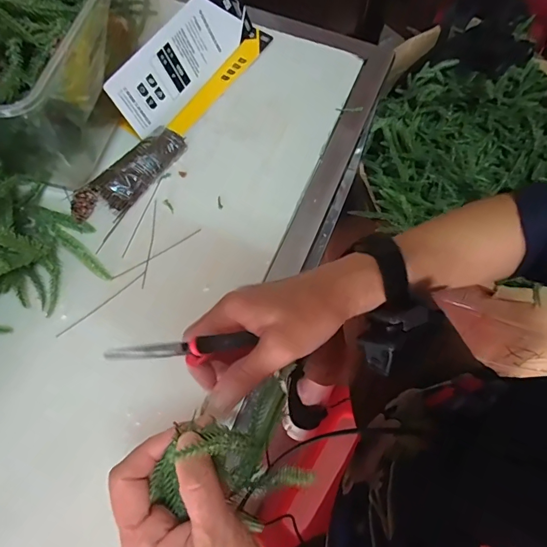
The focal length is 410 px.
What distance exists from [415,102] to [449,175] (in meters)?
0.176

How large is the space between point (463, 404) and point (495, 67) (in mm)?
766

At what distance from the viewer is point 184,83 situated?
1.562 ft

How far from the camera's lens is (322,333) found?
265 mm

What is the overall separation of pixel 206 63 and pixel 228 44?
0.045 meters

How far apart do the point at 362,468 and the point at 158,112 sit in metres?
0.439

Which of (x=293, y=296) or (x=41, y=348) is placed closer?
(x=293, y=296)

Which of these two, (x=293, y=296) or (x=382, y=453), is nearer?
(x=293, y=296)

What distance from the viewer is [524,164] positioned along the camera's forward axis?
0.851m

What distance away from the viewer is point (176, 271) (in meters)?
0.407

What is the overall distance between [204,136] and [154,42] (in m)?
0.106

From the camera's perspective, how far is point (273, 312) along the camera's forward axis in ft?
0.874

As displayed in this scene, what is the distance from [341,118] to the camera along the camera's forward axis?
484 millimetres

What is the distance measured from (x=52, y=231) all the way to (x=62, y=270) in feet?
0.137

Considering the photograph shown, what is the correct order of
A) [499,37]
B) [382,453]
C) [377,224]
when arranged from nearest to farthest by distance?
[382,453] < [377,224] < [499,37]

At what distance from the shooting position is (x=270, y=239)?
42.2 centimetres

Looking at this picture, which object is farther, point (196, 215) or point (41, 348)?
point (196, 215)

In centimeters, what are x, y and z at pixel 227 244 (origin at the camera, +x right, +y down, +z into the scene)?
(-4.7, -3.0, 42.2)

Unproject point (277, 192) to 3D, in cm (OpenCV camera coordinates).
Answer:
(0.5, -8.9, 44.8)

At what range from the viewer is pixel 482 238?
312mm

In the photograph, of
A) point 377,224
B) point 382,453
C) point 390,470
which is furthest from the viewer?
point 377,224

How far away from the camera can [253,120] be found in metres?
0.491

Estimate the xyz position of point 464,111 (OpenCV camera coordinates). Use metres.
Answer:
(0.400, -0.339, 0.853)
